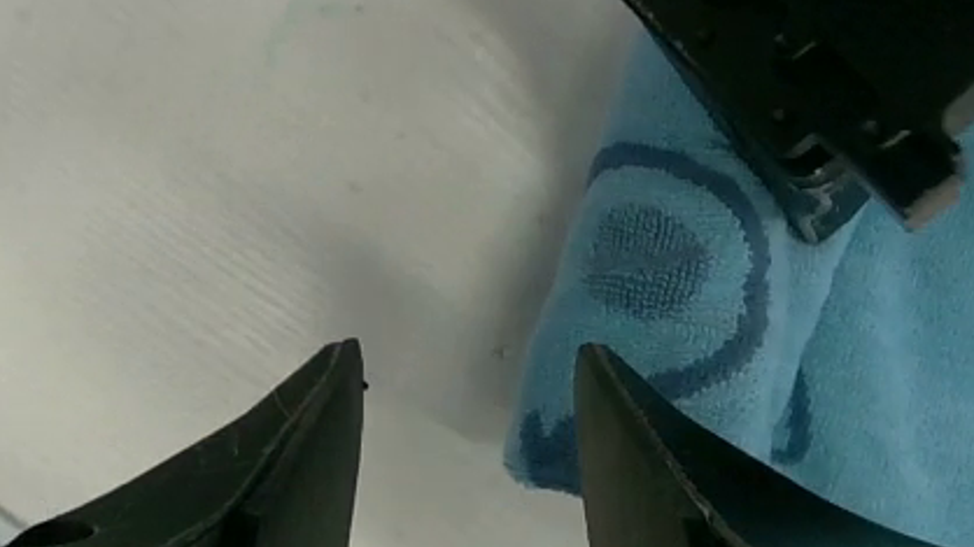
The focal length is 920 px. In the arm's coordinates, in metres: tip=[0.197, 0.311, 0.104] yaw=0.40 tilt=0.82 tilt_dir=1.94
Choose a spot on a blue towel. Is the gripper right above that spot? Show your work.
Blue towel: pixel (926, 375)
Spot straight below the gripper: (456, 304)
Error right in the image ~ 0.118 m
Error up in the image ~ -0.016 m
Image right, in the arm's axes = (cos(yaw), sin(yaw)) = (cos(0.40), sin(0.40)) = (0.921, 0.389)
Image up, in the arm's axes = (-sin(yaw), cos(yaw)) = (-0.389, 0.921)
Move = error right * image right + error up * image up = 0.118 * (0.921, 0.389) + (-0.016) * (-0.389, 0.921) = (0.115, 0.031) m
Target = tip + move = (0.197, 0.311) + (0.115, 0.031) = (0.312, 0.342) m
Length of the move = sqrt(0.115**2 + 0.031**2) = 0.119 m
Lined up (within 0.02 m)? 0.119 >= 0.02, so no
